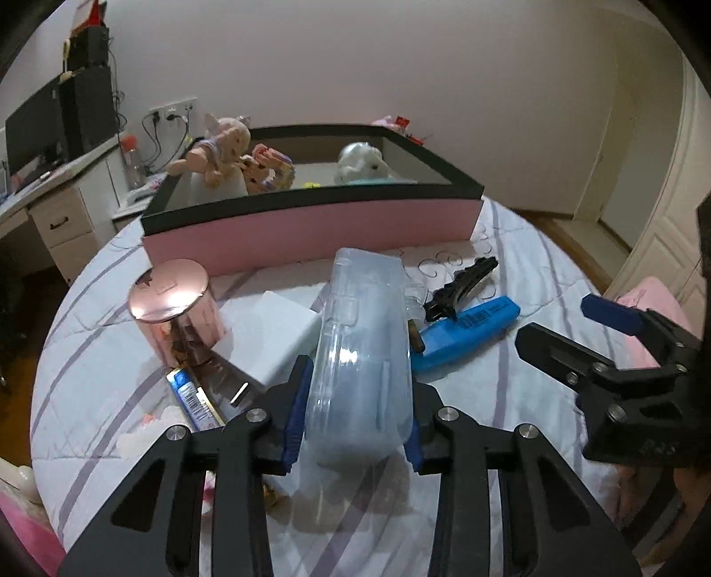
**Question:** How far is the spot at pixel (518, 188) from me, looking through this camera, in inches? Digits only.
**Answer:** 70.4

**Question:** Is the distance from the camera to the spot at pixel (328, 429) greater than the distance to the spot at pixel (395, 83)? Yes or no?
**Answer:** No.

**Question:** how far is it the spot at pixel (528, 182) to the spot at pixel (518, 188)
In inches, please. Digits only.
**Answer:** 5.0

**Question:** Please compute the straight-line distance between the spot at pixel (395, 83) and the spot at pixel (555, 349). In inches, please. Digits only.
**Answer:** 57.3

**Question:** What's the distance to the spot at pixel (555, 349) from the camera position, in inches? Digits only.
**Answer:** 3.5

